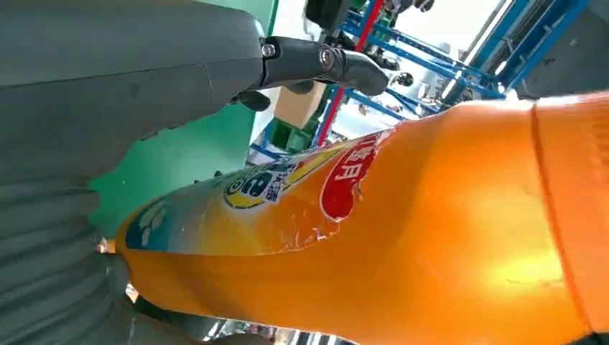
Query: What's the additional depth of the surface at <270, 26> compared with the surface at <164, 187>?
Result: 0.162 m.
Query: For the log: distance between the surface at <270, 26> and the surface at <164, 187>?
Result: 0.473 m.
